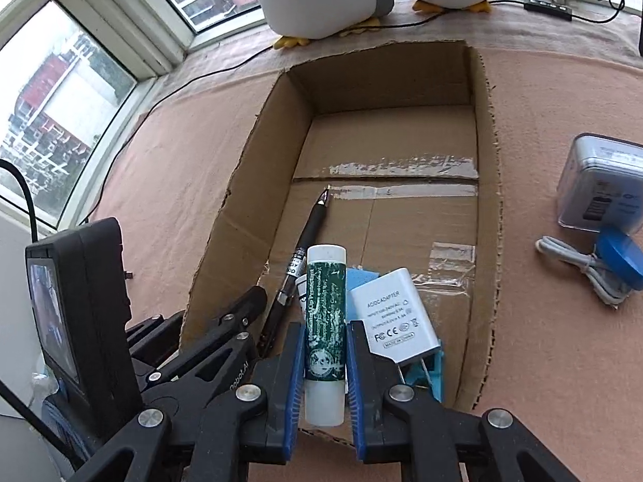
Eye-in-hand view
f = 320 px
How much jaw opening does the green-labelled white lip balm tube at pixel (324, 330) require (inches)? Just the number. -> 0.6
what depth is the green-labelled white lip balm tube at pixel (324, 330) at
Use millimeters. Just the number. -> 114
